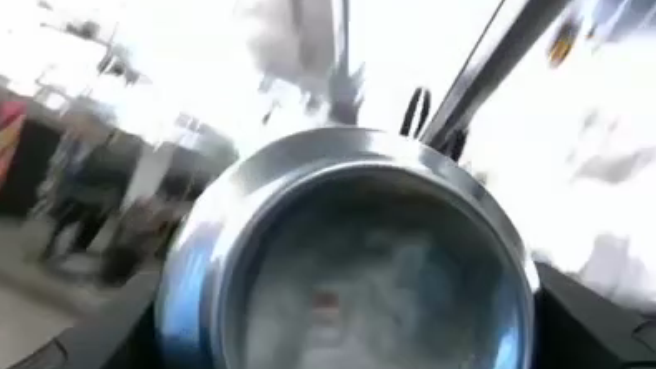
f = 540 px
**Find the depth of the spot at pixel (30,168). Answer in feet. Round it. Return JSON.**
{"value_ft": 15}

**Find the depth of the spot at pixel (80,196). Answer in feet. Round it. Return JSON.**
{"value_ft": 16}

**Find the depth of the spot at pixel (112,215). Answer in feet. Round it. Return JSON.**
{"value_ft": 16}

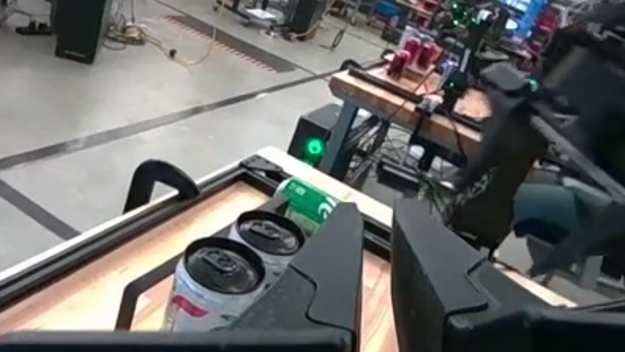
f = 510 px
**Find the depth of the spot at pixel (234,82). Answer in feet. Round it. Return JSON.**
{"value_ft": 14}

**Find the depth of the spot at pixel (29,5). Answer in feet. Round it. Return JSON.**
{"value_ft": 12}

